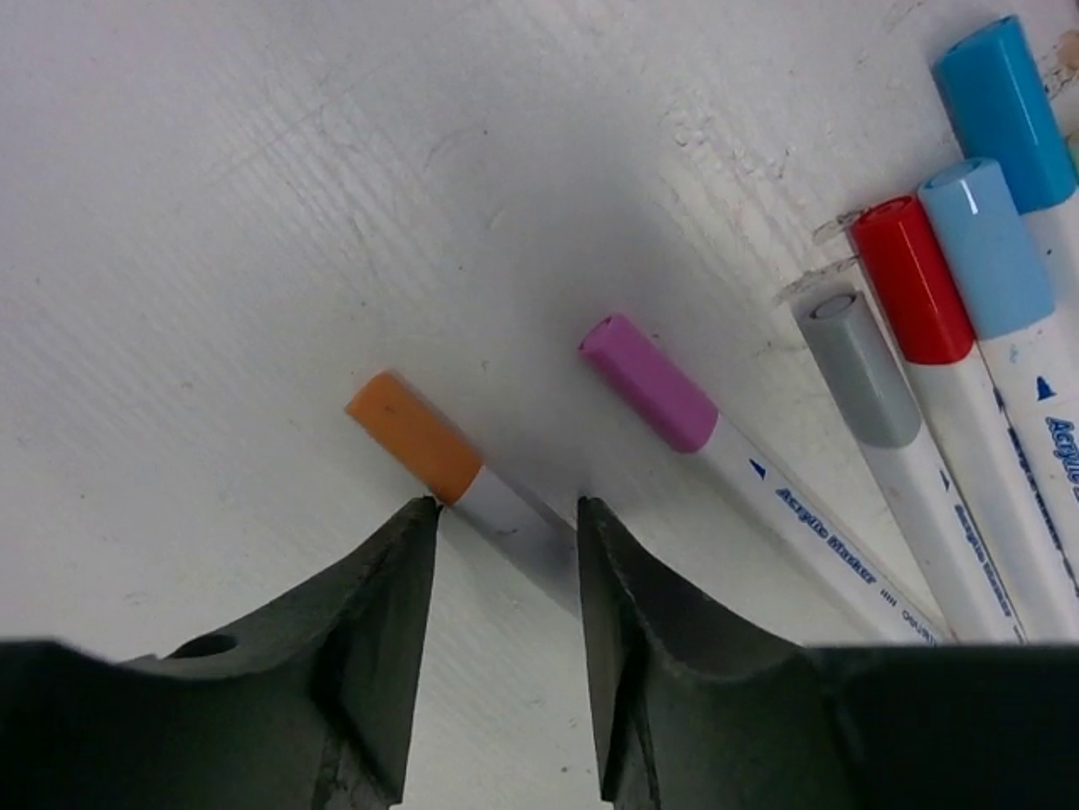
**Question:** Can u tell how long the orange cap @ (388, 409) is
(Unit: inches) Answer in JSON.
**Answer:** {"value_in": 1.3}

**Question:** will need to grip the orange cap @ (388, 409), how wide is it
(Unit: inches) Answer in JSON.
**Answer:** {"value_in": 0.5}

**Question:** Not the length, the width: how wide is the purple cap @ (668, 400)? (Unit: inches) Answer in JSON.
**Answer:** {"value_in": 0.5}

**Question:** What is the true length of the purple cap @ (668, 400), not its size in pixels? (Unit: inches) Answer in JSON.
**Answer:** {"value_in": 1.3}

**Question:** How much distance separates the camera from the orange cap @ (388, 409)? (Unit: inches) Answer in JSON.
**Answer:** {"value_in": 5.6}

**Question:** Taking depth into account, what's the distance between the orange cap @ (388, 409) and the white pen @ (845, 338)? (Unit: inches) Answer in JSON.
**Answer:** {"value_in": 3.7}

